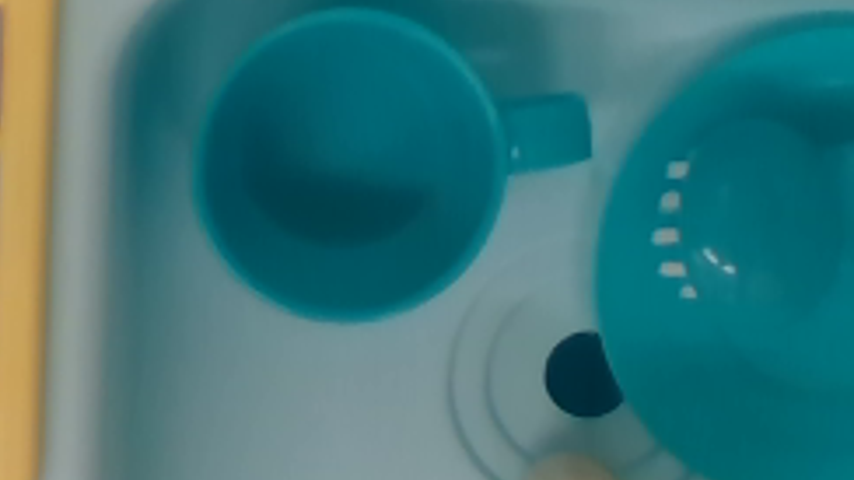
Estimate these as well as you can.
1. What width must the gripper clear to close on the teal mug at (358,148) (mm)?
59 millimetres
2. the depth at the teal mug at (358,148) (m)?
0.434 metres
